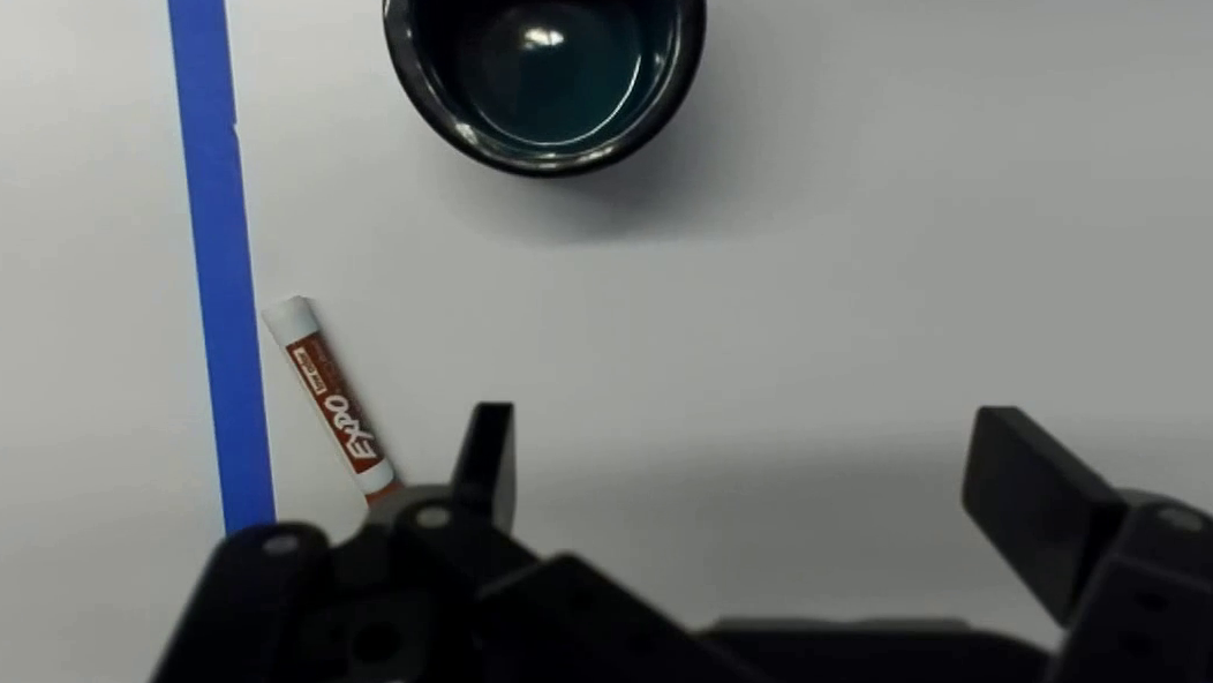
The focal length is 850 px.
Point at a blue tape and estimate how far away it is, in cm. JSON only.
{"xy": [210, 208], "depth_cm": 36.7}
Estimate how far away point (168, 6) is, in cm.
35.3
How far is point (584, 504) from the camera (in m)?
0.40
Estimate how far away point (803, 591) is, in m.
0.41
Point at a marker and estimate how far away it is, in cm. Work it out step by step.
Pixel: (332, 392)
Edges: (282, 301), (383, 498)
Apparent size = sqrt((383 - 282)**2 + (498 - 301)**2) = 221 px
Physical size ~ 9.8 cm
Distance = focal length * physical size / apparent size = 850 * 9.8 / 221 = 37.7 cm
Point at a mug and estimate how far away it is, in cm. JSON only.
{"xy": [552, 69], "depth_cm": 34.9}
